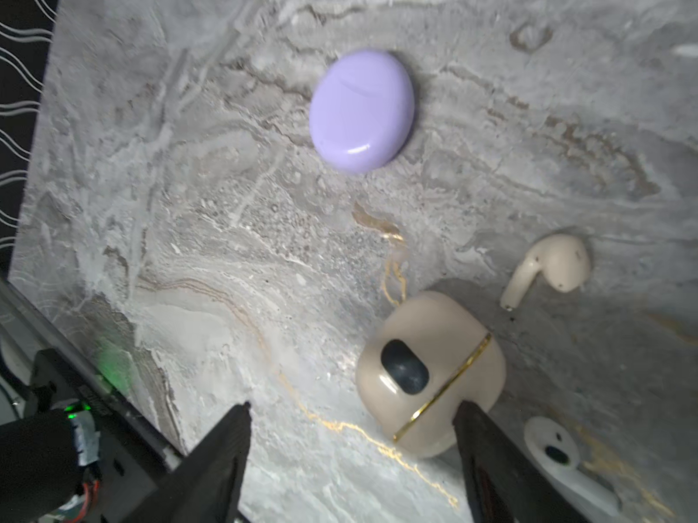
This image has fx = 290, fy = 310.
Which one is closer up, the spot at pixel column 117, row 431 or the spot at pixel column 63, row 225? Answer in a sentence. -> Out of the spot at pixel column 117, row 431 and the spot at pixel column 63, row 225, closest to the camera is the spot at pixel column 117, row 431.
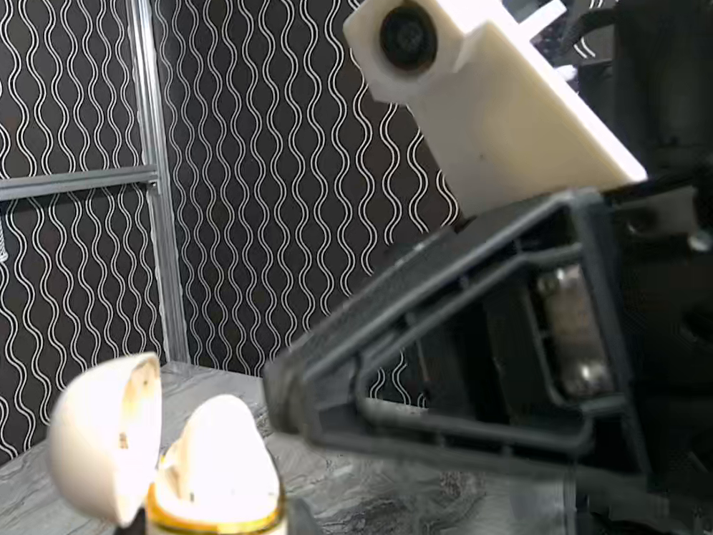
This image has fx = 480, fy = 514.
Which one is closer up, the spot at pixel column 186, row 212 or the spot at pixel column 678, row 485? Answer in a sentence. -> Out of the spot at pixel column 186, row 212 and the spot at pixel column 678, row 485, closest to the camera is the spot at pixel column 678, row 485.
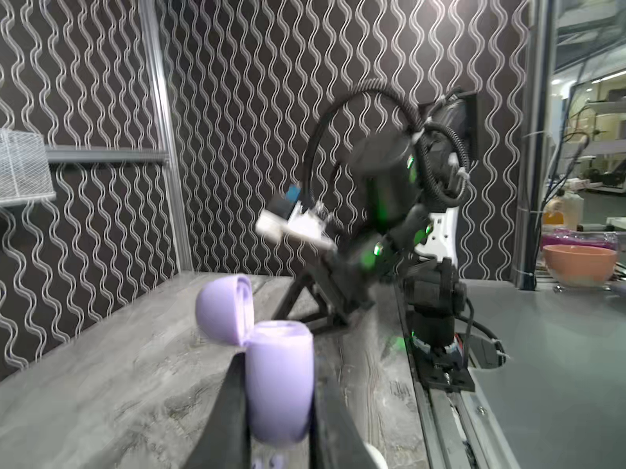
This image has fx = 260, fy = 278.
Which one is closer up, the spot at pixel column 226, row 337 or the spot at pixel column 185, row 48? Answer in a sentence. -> Out of the spot at pixel column 226, row 337 and the spot at pixel column 185, row 48, closest to the camera is the spot at pixel column 226, row 337.
